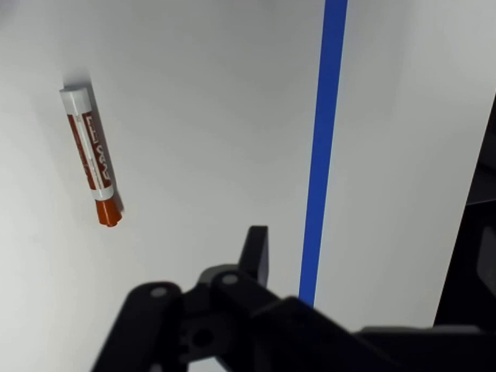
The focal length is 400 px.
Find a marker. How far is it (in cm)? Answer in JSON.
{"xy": [73, 95], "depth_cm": 30.1}
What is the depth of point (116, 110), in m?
0.33
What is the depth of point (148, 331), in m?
0.09
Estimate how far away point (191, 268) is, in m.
0.41
